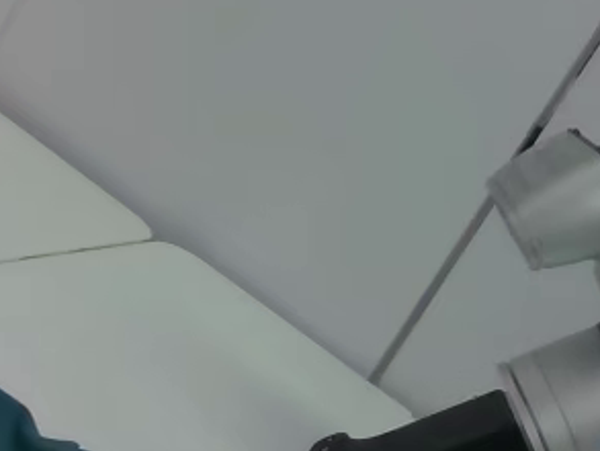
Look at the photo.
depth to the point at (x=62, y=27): 0.93 meters
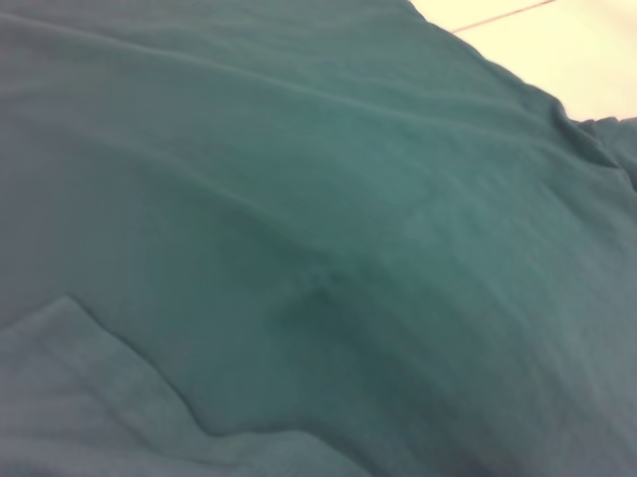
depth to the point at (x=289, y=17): 0.45 meters
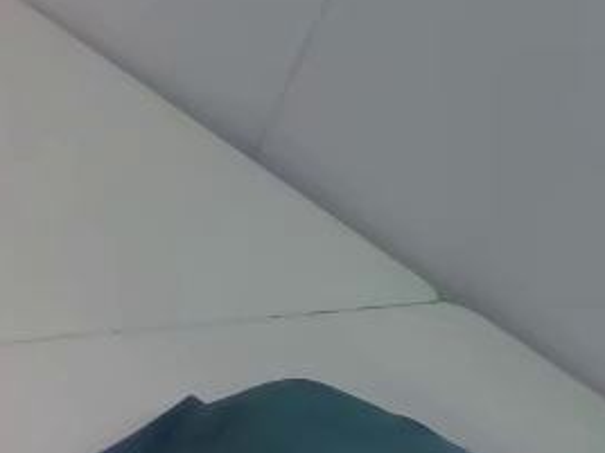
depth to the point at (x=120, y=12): 1.13 meters
